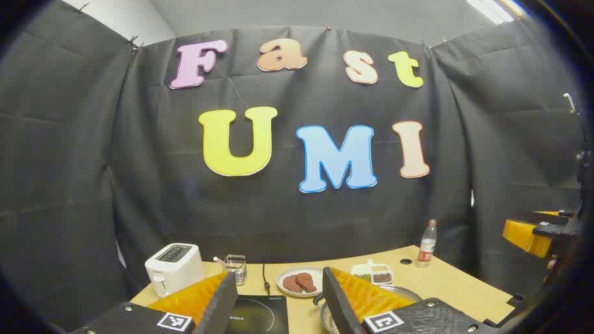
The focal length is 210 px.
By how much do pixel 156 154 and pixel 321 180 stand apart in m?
0.781

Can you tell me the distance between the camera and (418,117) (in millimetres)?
1001

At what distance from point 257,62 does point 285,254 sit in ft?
3.461

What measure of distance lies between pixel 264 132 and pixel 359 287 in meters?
0.835

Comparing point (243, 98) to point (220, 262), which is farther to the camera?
point (243, 98)

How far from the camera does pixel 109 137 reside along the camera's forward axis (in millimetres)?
750

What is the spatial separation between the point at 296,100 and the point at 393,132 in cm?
52.4

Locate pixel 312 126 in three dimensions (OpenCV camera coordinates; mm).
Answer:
(70, -204, 920)

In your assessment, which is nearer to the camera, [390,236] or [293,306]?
[293,306]

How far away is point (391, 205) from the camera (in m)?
0.956

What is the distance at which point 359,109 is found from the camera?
3.133ft

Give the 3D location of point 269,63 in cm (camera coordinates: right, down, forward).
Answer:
(-12.7, -58.2, 91.0)

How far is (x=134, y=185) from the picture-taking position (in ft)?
2.589

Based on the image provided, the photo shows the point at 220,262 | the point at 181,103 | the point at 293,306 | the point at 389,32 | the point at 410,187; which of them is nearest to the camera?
the point at 293,306

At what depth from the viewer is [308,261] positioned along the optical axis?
0.890m

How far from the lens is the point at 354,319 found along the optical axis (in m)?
0.075

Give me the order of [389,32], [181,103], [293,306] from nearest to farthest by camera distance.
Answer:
[293,306]
[181,103]
[389,32]

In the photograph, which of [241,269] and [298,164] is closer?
[241,269]

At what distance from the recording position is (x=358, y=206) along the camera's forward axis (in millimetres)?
936

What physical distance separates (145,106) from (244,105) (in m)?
0.536

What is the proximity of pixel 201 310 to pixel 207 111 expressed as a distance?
0.943 metres

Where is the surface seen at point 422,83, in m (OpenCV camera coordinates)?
(0.791, -0.588, 1.027)

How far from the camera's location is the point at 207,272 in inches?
27.67
